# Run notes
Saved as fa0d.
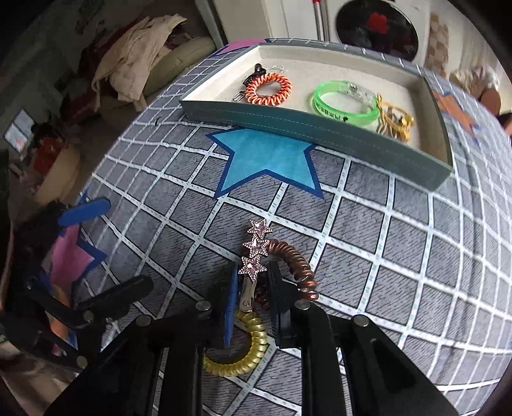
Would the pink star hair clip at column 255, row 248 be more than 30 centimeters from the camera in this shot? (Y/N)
N
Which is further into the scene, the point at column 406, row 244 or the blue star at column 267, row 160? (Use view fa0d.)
the blue star at column 267, row 160
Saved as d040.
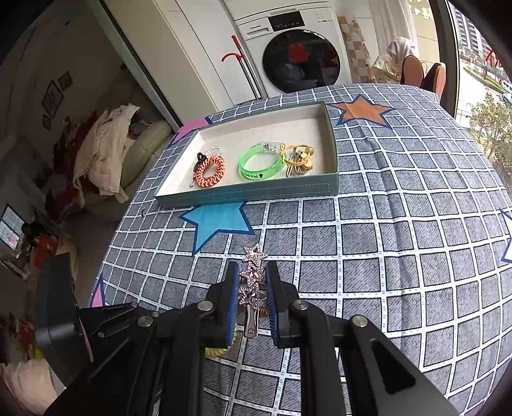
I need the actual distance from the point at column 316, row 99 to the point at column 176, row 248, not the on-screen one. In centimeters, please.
around 44.1 centimeters
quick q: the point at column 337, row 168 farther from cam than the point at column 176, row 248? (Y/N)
N
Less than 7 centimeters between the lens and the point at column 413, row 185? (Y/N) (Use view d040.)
N
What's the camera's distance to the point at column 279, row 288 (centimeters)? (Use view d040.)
around 9.3 centimeters
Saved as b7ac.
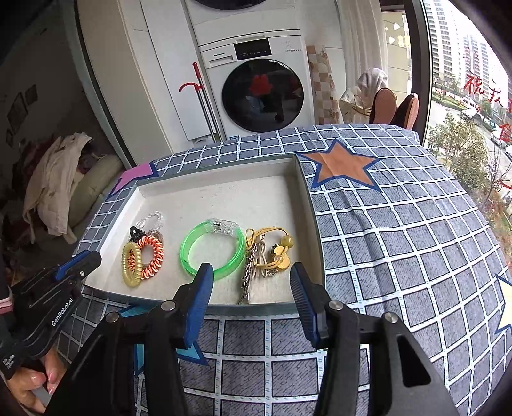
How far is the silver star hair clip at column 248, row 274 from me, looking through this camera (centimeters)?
around 18.1 centimeters
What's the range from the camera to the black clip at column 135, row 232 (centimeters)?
around 23.9 centimeters
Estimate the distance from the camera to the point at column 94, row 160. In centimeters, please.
around 88.6 centimeters
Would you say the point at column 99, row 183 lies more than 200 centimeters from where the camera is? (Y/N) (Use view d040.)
N
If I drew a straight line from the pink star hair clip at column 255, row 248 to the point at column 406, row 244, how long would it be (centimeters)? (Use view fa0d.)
around 11.5 centimeters
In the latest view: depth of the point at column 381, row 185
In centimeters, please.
around 24.0 centimeters
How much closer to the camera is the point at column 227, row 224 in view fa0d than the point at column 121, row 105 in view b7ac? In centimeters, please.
58.8 centimeters
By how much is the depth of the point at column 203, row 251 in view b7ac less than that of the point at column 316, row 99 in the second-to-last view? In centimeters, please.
16.6 centimeters
